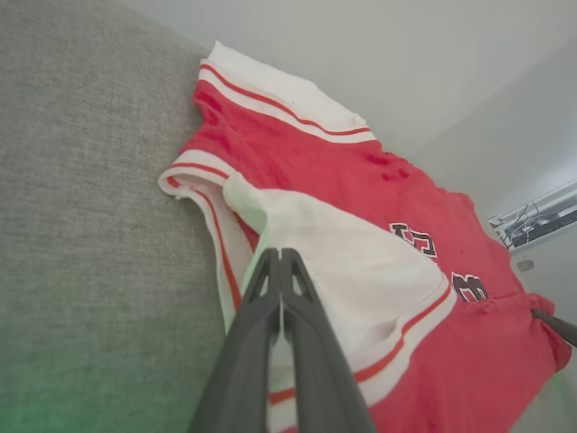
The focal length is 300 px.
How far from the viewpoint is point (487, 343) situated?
0.225 meters

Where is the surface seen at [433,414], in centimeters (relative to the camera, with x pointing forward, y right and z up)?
(15.5, 7.7, -10.4)

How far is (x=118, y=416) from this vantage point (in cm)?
8.2

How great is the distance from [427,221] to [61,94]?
282 millimetres

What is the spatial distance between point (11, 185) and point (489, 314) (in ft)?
1.065

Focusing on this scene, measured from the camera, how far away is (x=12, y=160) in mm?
99

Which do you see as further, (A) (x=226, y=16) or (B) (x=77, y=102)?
(A) (x=226, y=16)

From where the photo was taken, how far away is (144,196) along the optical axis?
0.400ft

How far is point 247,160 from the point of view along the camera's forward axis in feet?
0.531

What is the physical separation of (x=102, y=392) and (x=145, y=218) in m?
0.061

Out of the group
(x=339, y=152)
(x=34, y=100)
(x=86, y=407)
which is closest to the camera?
(x=86, y=407)

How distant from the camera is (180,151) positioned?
0.144 meters

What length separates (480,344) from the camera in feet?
0.718

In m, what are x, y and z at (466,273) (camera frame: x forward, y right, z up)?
(0.269, 0.163, -0.052)

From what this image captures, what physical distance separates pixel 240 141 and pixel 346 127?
0.423ft

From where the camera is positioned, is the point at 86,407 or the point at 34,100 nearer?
the point at 86,407

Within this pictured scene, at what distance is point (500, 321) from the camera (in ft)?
0.845

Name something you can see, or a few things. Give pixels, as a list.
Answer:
- pale wall (412, 61)
- cluttered shelf (556, 214)
